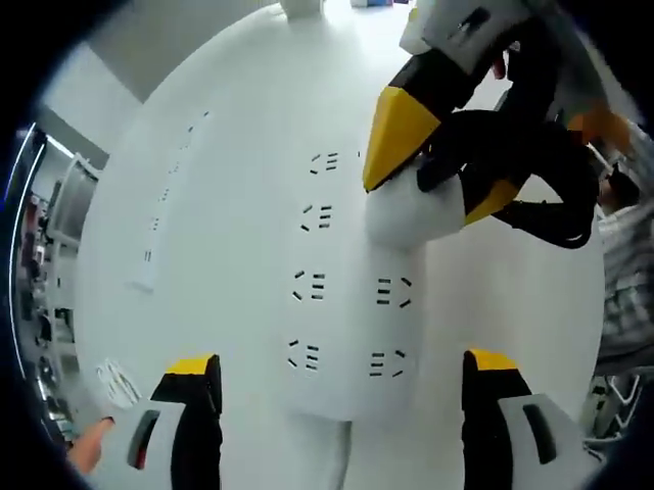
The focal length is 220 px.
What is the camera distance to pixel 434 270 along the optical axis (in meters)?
0.153

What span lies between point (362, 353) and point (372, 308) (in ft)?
0.092

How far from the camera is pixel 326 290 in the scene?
0.128m

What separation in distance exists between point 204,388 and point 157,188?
30.5 centimetres

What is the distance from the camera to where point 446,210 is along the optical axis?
84mm

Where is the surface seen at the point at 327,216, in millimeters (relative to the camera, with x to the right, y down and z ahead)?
(-6, -27, 139)

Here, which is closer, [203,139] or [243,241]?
[243,241]

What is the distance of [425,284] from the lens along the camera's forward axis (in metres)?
0.131

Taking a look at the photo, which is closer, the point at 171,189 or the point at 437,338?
the point at 437,338

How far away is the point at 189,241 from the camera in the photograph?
190mm

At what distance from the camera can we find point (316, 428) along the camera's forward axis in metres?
0.139

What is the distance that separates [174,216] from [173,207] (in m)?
0.015

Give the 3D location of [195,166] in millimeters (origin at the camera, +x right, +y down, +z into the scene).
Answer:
(-180, -116, 213)

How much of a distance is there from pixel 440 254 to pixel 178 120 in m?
0.467

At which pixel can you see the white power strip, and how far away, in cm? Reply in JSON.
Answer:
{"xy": [337, 276], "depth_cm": 12.9}

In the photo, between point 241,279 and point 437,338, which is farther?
point 241,279

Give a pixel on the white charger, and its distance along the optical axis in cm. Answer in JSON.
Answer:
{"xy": [409, 214], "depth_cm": 8.8}

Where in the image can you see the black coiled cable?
[579,194]

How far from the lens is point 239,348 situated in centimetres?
16.1

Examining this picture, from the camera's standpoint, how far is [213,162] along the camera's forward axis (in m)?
0.208

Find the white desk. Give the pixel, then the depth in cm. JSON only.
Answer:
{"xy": [235, 123], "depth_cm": 21.9}
